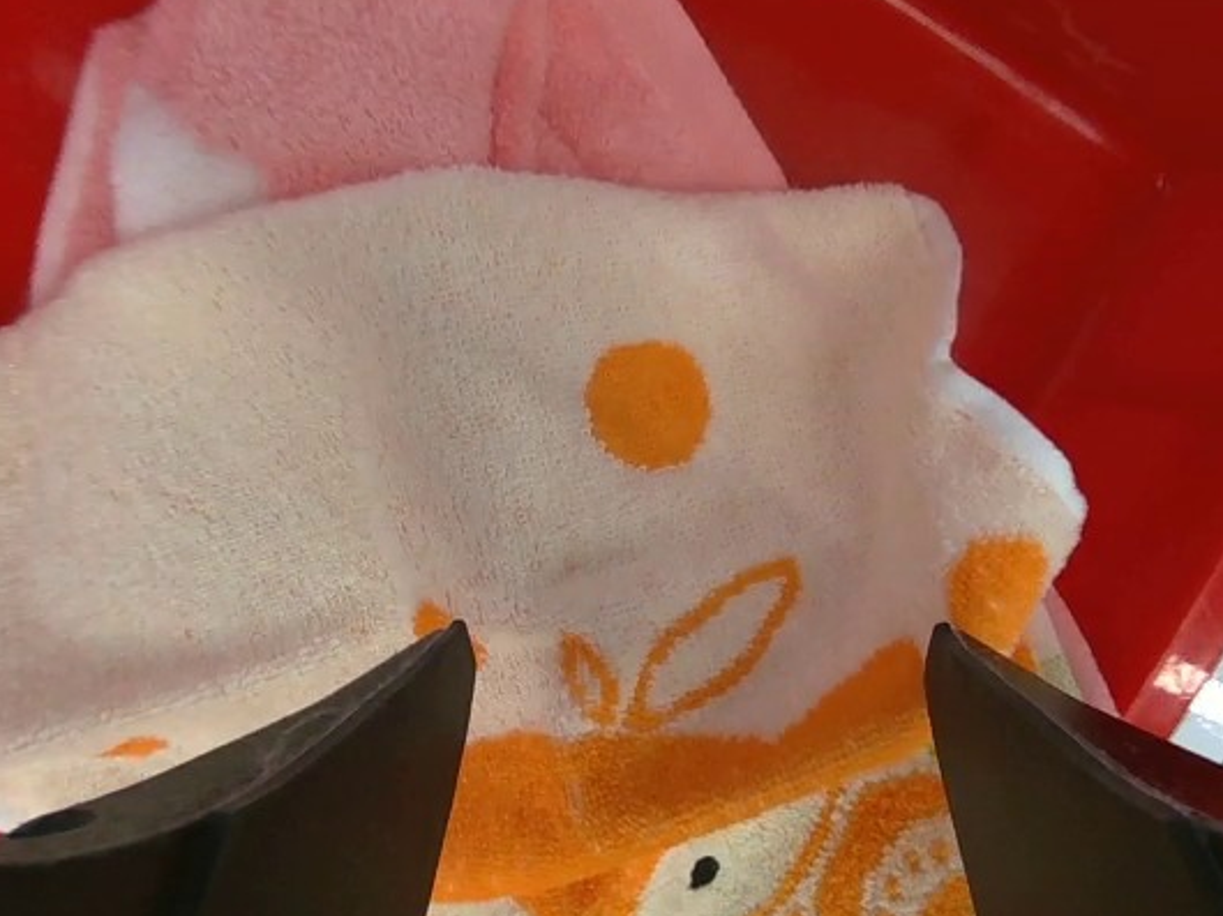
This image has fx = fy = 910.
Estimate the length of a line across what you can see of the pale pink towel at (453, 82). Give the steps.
Real size ≈ 13.0 cm
Edges: (64, 144), (704, 43)
Apparent size = √((704 - 64)² + (144 - 43)²) = 648 px
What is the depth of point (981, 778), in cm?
12.0
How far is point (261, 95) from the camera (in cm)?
15.3
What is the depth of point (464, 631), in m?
0.14
